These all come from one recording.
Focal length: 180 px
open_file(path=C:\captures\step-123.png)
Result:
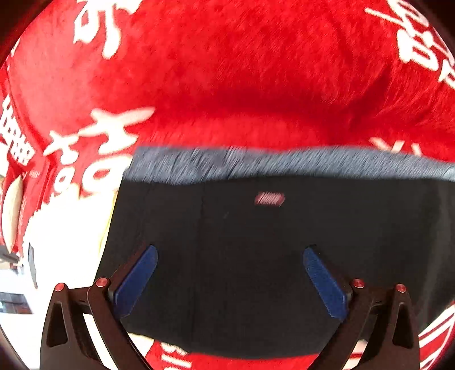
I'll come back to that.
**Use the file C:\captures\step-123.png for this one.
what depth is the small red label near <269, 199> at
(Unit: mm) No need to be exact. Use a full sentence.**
The small red label near <269, 199> has a depth from the camera of 154 millimetres.

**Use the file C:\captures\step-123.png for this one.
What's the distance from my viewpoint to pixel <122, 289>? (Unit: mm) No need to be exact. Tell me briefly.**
Pixel <122, 289> is at a depth of 65 millimetres.

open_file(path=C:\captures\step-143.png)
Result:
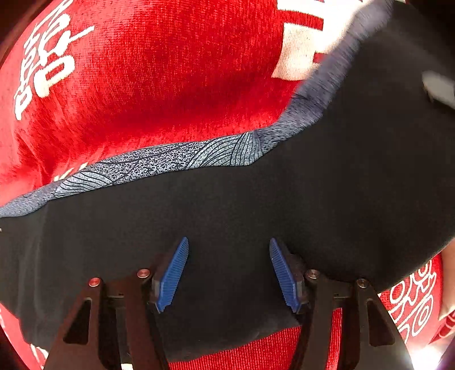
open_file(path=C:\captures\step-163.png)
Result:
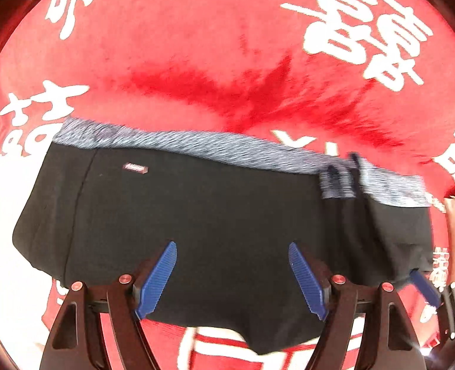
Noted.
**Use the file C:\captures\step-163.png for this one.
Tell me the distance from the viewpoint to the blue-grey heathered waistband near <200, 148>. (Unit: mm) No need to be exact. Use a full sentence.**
The camera sees the blue-grey heathered waistband near <200, 148> at a depth of 182 millimetres.

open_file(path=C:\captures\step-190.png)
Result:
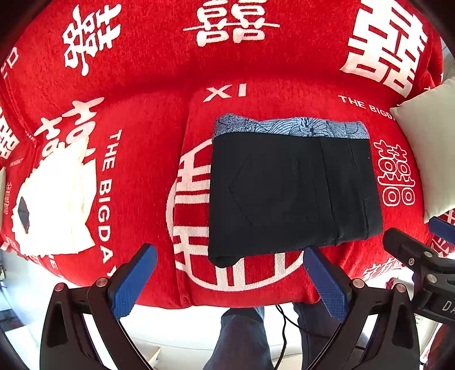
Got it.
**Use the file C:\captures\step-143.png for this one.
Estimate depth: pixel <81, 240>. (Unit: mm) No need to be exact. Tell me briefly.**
Looking through the camera, pixel <81, 240> is about 116 millimetres away.

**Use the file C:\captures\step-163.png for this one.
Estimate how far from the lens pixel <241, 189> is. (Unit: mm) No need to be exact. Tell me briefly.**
In camera coordinates, pixel <241, 189> has a depth of 172 millimetres.

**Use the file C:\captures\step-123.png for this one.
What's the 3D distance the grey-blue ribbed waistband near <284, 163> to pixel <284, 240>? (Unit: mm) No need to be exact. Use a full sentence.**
The real-world distance between the grey-blue ribbed waistband near <284, 163> and pixel <284, 240> is approximately 68 millimetres.

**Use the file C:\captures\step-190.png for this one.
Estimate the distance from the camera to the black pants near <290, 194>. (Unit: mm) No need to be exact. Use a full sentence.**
The picture puts the black pants near <290, 194> at a depth of 246 millimetres.

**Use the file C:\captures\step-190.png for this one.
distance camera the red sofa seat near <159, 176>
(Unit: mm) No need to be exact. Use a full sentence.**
The picture puts the red sofa seat near <159, 176> at a depth of 351 millimetres.

